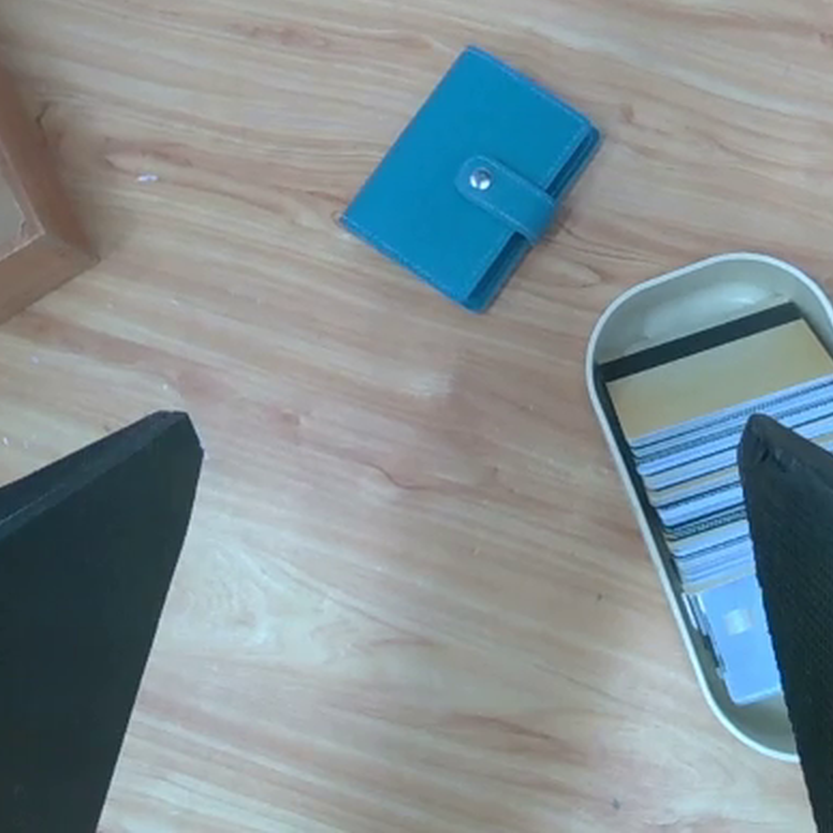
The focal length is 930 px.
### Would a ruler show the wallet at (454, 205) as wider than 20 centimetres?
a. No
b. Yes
a. No

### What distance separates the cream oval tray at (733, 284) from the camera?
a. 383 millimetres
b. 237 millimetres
a. 383 millimetres

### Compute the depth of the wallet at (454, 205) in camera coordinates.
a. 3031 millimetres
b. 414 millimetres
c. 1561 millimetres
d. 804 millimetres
b. 414 millimetres

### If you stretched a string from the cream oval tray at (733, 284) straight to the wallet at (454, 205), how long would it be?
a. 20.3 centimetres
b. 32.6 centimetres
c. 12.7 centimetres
c. 12.7 centimetres

